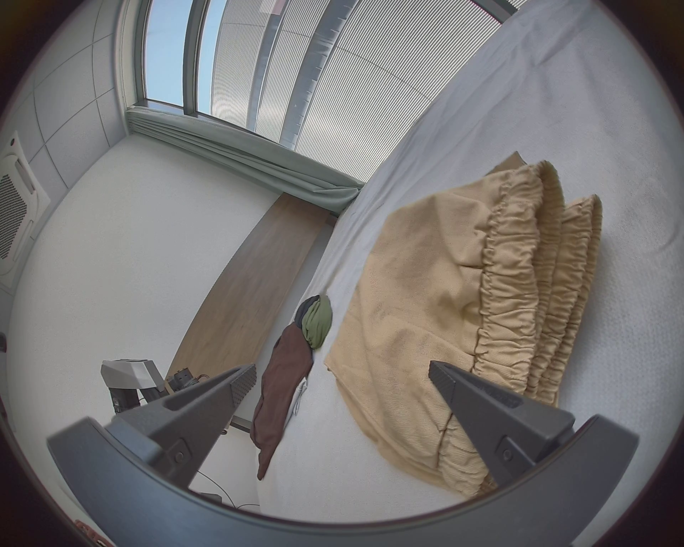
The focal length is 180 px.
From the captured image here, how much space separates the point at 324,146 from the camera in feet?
3.326

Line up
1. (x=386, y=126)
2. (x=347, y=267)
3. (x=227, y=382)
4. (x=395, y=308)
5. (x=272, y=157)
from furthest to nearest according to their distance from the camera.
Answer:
(x=272, y=157) > (x=386, y=126) > (x=347, y=267) > (x=395, y=308) > (x=227, y=382)

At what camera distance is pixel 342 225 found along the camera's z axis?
3.203 feet

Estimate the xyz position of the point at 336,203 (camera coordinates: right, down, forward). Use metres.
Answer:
(-0.032, -0.474, 1.188)

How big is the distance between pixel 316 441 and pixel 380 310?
0.736ft

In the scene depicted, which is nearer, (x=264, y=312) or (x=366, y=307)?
(x=366, y=307)

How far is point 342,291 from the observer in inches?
17.31

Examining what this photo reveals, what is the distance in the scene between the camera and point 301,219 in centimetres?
125.8

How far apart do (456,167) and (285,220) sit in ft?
3.780

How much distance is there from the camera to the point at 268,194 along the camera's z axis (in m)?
1.281

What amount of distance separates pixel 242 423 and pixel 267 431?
1.926ft

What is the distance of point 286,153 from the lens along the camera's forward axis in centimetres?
102.2

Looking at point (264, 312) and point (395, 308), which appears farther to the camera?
point (264, 312)

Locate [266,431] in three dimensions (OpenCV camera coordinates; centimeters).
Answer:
(-18.5, 38.9, 35.2)

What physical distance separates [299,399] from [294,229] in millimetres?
1058

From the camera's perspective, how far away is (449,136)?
278 millimetres

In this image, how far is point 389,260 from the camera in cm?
21.2

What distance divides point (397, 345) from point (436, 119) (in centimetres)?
62.3

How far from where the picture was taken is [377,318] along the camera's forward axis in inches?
6.58

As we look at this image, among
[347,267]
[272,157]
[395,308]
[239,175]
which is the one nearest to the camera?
[395,308]

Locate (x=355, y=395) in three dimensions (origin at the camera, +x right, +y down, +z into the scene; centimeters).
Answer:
(1.3, 10.7, 14.5)

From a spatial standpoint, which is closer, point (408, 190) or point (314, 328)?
point (408, 190)

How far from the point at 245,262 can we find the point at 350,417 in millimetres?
1031
